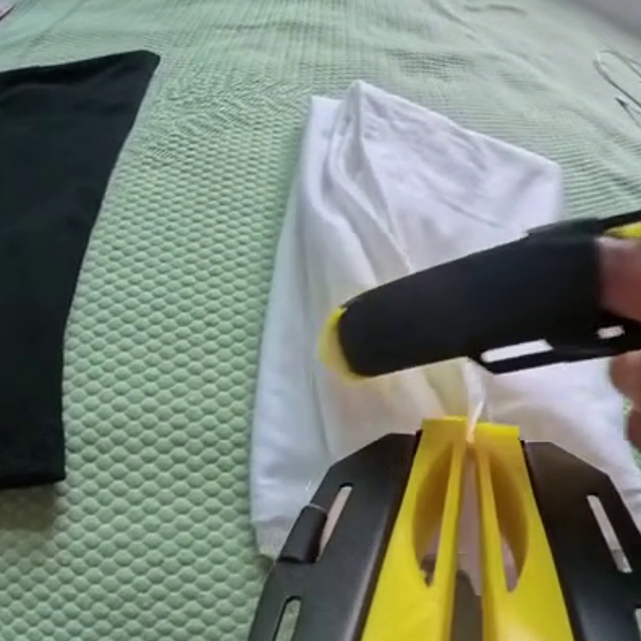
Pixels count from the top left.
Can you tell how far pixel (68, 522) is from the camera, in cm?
16.3 cm
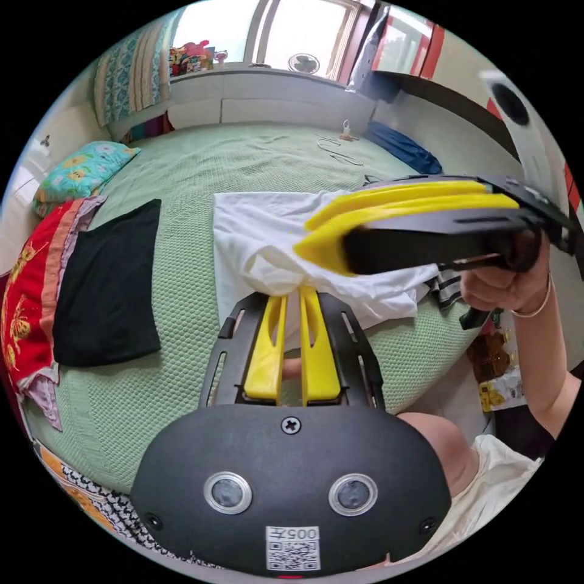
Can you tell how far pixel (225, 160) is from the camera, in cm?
37.6 cm
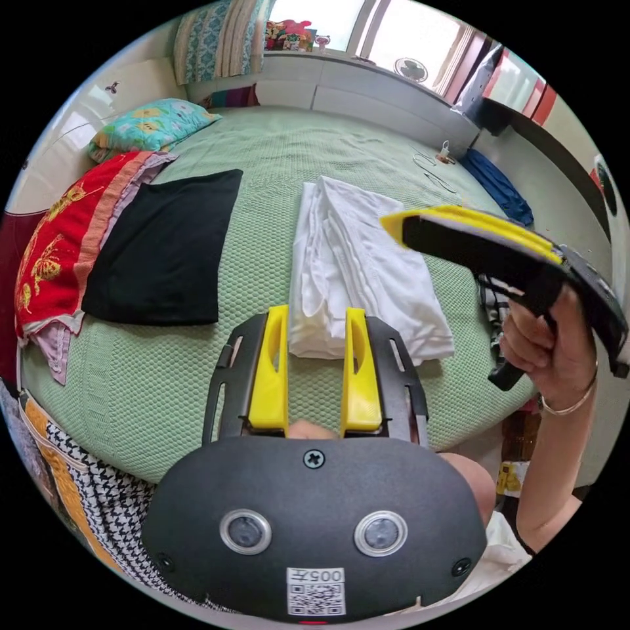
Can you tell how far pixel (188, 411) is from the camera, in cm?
15.4 cm
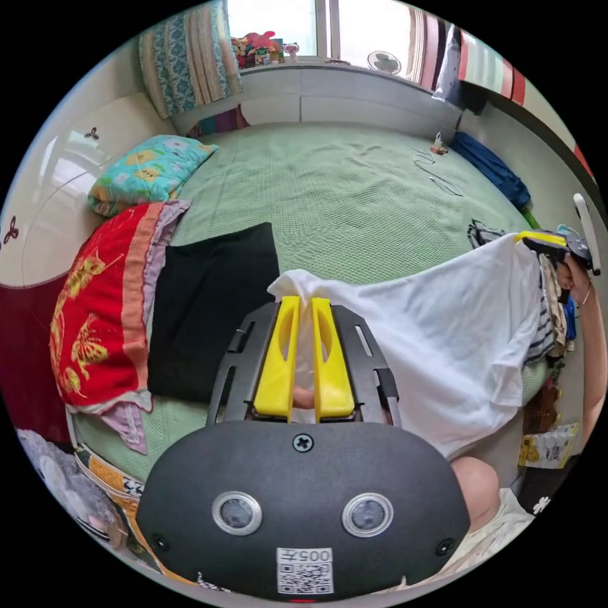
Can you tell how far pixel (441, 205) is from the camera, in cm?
37.3 cm
